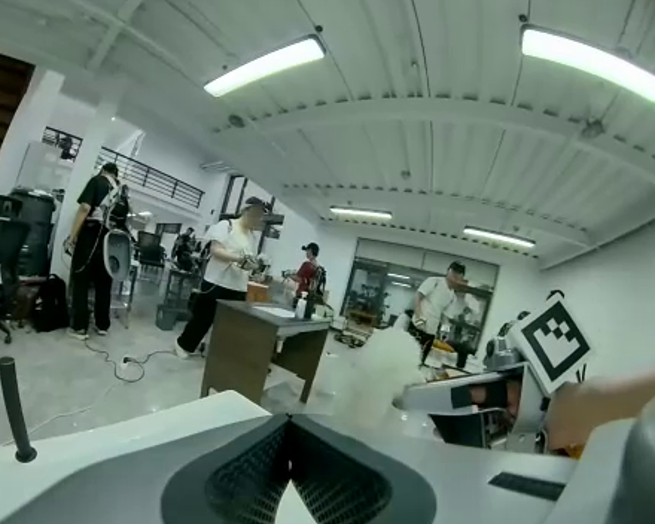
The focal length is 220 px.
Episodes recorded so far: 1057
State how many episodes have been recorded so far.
So far, 1057 episodes have been recorded.
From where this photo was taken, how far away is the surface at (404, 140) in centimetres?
about 253 cm
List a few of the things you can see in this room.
People, a desk, ceiling lights, bottles, a railing, a black-and-white marker
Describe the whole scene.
A wide-angle view shows a bright, white-walled workspace with long ceiling lights and a pale floor. Several people are standing around the room, some of them near a desk. Dark gripper jaws are at the bottom, and a square black-and-white marker is on the right.
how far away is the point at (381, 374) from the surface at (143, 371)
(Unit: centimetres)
about 190 cm
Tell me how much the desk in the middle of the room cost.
I can't tell what the desk cost from a photo.
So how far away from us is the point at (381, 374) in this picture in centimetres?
about 19 cm
